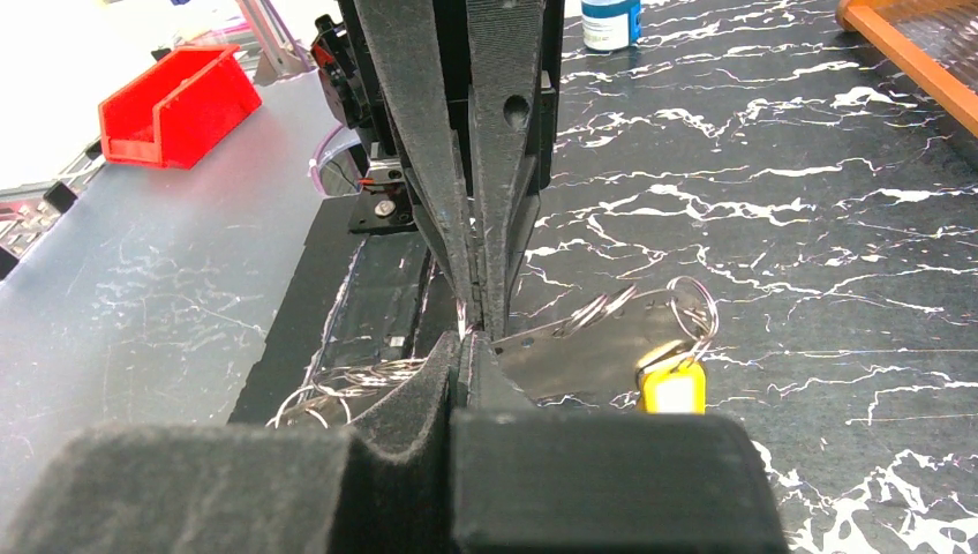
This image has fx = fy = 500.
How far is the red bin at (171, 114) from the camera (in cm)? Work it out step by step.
Real size ≈ 19.5 cm
Edge pixels: (110, 161), (239, 67)
Size in pixels = √((239 − 110)² + (161 − 67)²) = 160 px
Distance from the camera = focal length × real size / size in pixels = 500 × 19.5 / 160 = 60.9 cm
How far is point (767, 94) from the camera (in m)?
0.452
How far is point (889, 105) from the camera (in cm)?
40.7
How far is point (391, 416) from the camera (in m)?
0.083
